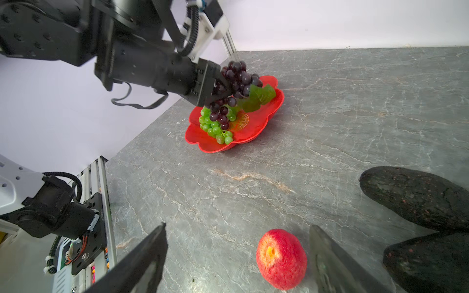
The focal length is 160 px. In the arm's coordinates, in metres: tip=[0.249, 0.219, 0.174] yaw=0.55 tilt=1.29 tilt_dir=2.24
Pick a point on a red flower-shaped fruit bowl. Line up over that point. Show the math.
Red flower-shaped fruit bowl: pixel (250, 123)
Going straight down, the gripper lands at: (278, 271)
Gap right in the picture: about -0.024 m
Gap up in the picture: about 0.286 m
Picture right, in the arm's axes = (cos(yaw), sin(yaw)) = (cos(0.55), sin(0.55)) = (0.853, 0.523)
Picture up, in the arm's axes = (-sin(yaw), cos(yaw)) = (-0.523, 0.853)
Move = gap right * picture right + gap up * picture up = -0.024 * (0.853, 0.523) + 0.286 * (-0.523, 0.853) = (-0.170, 0.231) m
Target = tip + move = (0.249, 0.219) + (-0.170, 0.231) = (0.079, 0.450) m
Distance to move = sqrt((-0.170)^2 + 0.231^2) = 0.287 m
Lined up to begin with (within 0.02 m)? 0.287 >= 0.02, so no
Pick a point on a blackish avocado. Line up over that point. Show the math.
Blackish avocado: pixel (425, 198)
Going straight down, the gripper lands at: (278, 271)
Gap right in the picture: about 0.154 m
Gap up in the picture: about 0.042 m
Picture right, in the arm's axes = (cos(yaw), sin(yaw)) = (cos(0.55), sin(0.55)) = (0.853, 0.523)
Picture up, in the arm's axes = (-sin(yaw), cos(yaw)) = (-0.523, 0.853)
Move = gap right * picture right + gap up * picture up = 0.154 * (0.853, 0.523) + 0.042 * (-0.523, 0.853) = (0.109, 0.116) m
Target = tip + move = (0.249, 0.219) + (0.109, 0.116) = (0.358, 0.335) m
Distance to move = sqrt(0.109^2 + 0.116^2) = 0.159 m
Lined up to begin with (within 0.02 m)? 0.159 >= 0.02, so no
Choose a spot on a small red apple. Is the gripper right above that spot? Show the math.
Small red apple: pixel (281, 254)
Going straight down, the gripper lands at: (278, 271)
Gap right in the picture: about 0.006 m
Gap up in the picture: about 0.013 m
Picture right, in the arm's axes = (cos(yaw), sin(yaw)) = (cos(0.55), sin(0.55)) = (0.853, 0.523)
Picture up, in the arm's axes = (-sin(yaw), cos(yaw)) = (-0.523, 0.853)
Move = gap right * picture right + gap up * picture up = 0.006 * (0.853, 0.523) + 0.013 * (-0.523, 0.853) = (-0.002, 0.014) m
Target = tip + move = (0.249, 0.219) + (-0.002, 0.014) = (0.247, 0.233) m
Distance to move = sqrt((-0.002)^2 + 0.014^2) = 0.014 m
Lined up (within 0.02 m)? 0.014 < 0.02, so yes
